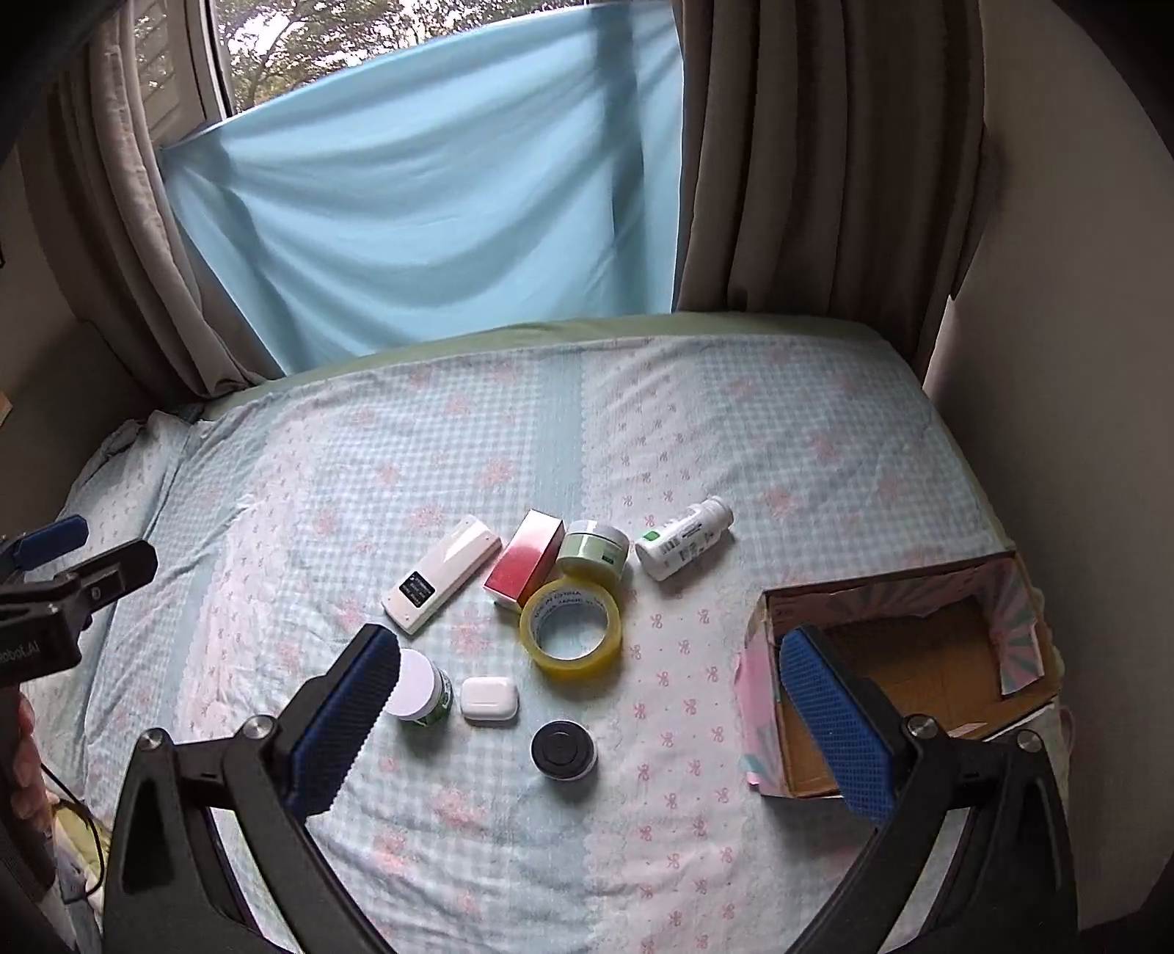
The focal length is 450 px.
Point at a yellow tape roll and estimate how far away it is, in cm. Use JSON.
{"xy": [564, 591], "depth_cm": 44.8}
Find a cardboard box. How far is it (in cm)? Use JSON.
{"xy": [955, 641], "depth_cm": 35.9}
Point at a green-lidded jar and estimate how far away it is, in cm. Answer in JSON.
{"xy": [422, 697], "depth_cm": 36.9}
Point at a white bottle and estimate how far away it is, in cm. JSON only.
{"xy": [666, 548], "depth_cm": 44.5}
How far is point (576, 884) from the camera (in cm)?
29.2
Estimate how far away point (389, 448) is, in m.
0.64
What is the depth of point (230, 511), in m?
0.61
